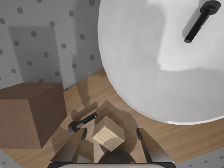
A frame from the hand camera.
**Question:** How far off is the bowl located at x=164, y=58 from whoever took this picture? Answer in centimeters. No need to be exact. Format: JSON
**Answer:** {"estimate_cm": 12}

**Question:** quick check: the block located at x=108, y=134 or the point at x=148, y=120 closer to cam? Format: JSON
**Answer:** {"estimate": "block located at x=108, y=134"}

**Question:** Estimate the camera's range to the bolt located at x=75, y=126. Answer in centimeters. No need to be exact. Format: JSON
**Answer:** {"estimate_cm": 14}

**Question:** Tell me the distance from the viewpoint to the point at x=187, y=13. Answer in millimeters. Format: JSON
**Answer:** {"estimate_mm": 107}

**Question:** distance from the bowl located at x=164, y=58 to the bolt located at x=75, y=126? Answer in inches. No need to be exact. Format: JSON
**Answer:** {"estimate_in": 6}

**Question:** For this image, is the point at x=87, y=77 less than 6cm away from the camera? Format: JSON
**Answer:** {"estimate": false}

